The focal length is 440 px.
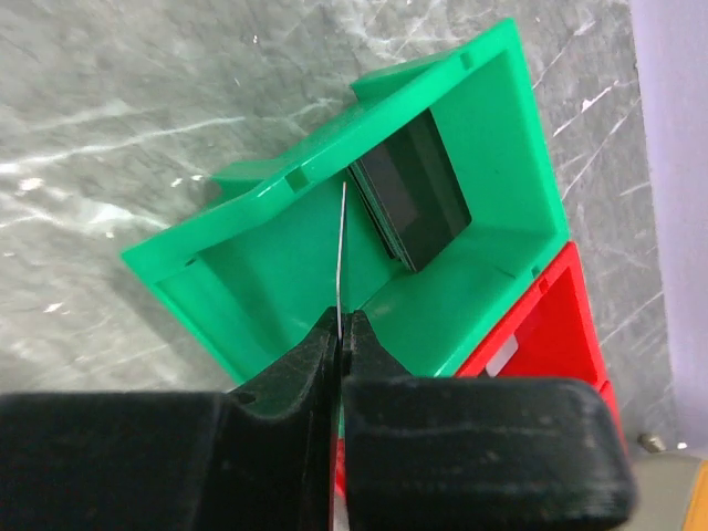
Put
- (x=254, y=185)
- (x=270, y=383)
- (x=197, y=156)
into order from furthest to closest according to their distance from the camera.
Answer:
(x=197, y=156) → (x=254, y=185) → (x=270, y=383)

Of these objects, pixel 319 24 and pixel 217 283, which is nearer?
pixel 217 283

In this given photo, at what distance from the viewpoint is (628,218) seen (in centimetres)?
44.2

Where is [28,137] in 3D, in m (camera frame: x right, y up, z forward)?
(-0.125, 0.047, 0.161)

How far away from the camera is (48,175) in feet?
0.544

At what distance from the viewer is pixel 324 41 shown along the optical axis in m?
0.222

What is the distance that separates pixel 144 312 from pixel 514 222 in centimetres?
19.8

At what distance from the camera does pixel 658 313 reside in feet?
1.732

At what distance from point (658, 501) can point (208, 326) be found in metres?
0.476

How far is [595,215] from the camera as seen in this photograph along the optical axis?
1.321 ft

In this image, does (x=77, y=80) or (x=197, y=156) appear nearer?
(x=77, y=80)

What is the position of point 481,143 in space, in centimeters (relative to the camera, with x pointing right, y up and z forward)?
(6.2, 6.2, 22.7)

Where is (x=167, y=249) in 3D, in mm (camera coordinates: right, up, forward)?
(-69, 5, 152)

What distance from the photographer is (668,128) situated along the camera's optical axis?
43.8 cm

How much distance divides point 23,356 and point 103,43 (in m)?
0.128

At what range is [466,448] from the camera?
31mm

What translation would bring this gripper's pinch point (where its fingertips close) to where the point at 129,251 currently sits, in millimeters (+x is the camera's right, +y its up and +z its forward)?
(-82, 21, 9)

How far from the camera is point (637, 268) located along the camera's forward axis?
47.3cm

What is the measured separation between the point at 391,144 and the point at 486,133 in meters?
0.049

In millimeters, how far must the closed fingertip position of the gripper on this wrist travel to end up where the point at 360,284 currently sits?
109

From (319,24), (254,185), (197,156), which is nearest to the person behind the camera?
(254,185)

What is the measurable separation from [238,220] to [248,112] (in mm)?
91

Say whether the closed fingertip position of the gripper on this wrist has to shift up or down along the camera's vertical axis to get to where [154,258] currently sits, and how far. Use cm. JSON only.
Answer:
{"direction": "up", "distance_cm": 1.8}

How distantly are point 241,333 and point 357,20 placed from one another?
0.173 metres

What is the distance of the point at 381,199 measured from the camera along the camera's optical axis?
9.28 inches

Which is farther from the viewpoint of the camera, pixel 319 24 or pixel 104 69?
pixel 319 24

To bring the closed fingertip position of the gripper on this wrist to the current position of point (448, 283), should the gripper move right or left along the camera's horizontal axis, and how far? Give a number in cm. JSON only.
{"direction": "right", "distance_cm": 5.1}
